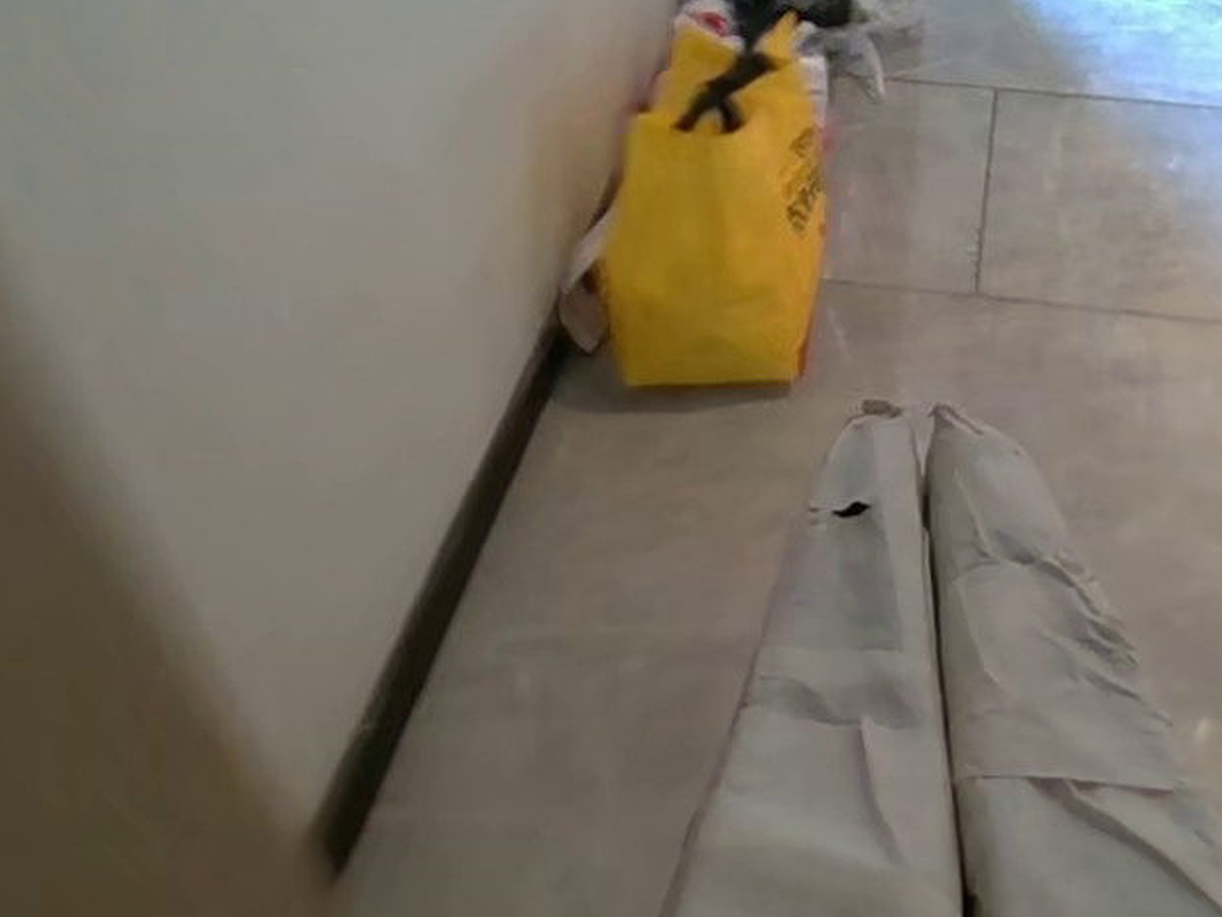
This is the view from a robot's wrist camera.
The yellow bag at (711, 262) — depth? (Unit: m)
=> ~1.019 m.
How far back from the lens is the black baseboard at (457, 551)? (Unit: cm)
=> ~97.2 cm.
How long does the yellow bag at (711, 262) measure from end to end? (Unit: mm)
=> ~302 mm.
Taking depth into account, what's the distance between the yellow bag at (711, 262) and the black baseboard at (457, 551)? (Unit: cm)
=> ~30.2 cm.
